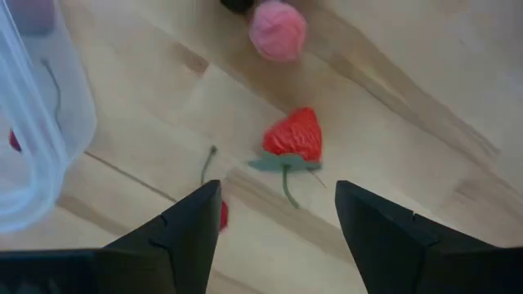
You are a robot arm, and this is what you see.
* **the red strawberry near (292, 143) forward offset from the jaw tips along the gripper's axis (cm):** 3.3
